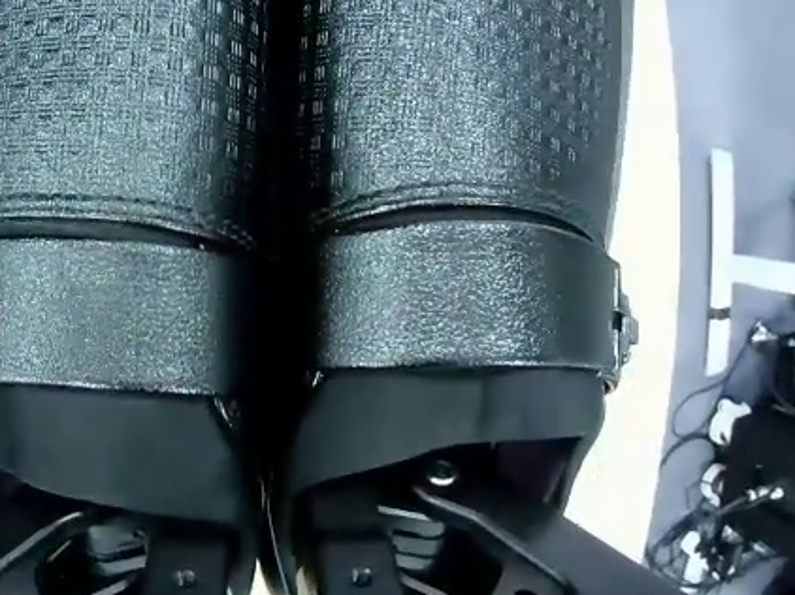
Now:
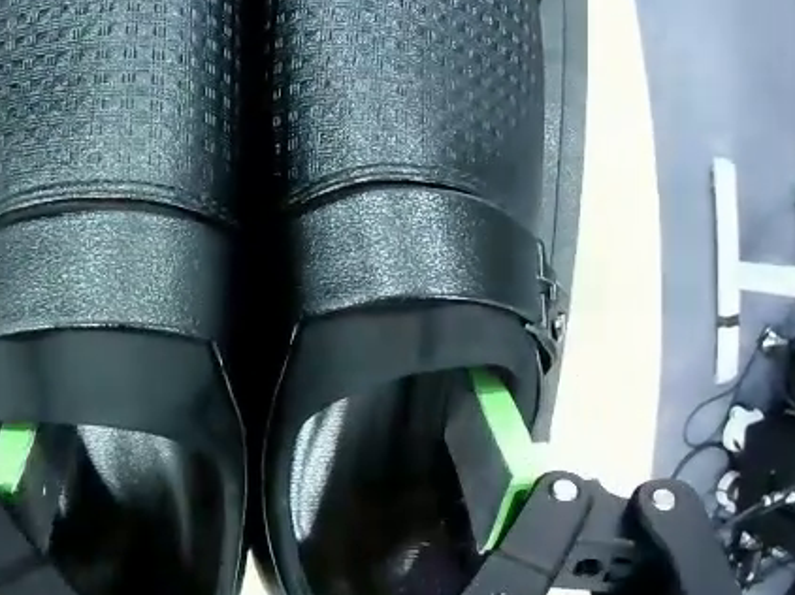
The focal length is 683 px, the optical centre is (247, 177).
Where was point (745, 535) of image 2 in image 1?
[727, 529]
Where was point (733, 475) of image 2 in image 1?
[719, 468]
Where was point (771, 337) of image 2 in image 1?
[761, 332]
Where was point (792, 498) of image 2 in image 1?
[777, 493]
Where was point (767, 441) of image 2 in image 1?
[754, 436]
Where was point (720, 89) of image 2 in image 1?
[722, 81]
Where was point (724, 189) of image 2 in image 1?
[721, 180]
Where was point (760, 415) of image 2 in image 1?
[747, 409]
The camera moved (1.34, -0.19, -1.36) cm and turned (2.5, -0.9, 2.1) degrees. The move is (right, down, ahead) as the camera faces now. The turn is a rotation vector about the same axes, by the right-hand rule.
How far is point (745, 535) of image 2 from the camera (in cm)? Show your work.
In image 1: (727, 529)
Lens distortion: too large to triangulate
Estimated depth ≈ 108.5 cm
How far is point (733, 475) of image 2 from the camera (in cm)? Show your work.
In image 1: (719, 468)
Lens distortion: too large to triangulate
Estimated depth ≈ 111.8 cm
